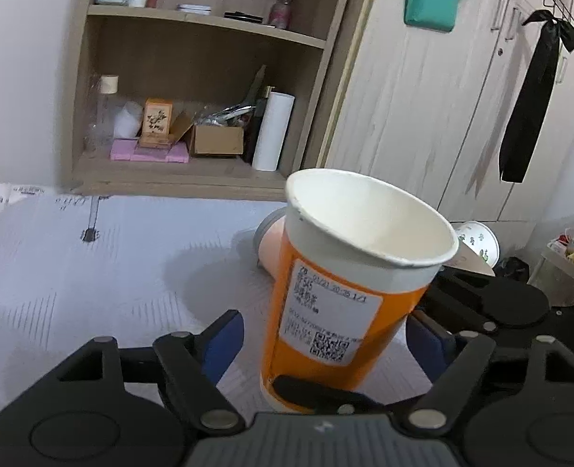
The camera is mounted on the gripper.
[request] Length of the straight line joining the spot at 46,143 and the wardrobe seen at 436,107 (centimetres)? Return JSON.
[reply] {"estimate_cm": 100.7}
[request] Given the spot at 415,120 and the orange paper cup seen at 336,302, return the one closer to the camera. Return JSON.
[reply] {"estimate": "orange paper cup seen at 336,302"}
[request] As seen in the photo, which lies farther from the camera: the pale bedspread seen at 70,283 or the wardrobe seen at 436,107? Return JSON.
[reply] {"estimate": "wardrobe"}
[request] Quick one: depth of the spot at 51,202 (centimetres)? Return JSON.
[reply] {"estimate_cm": 32.3}
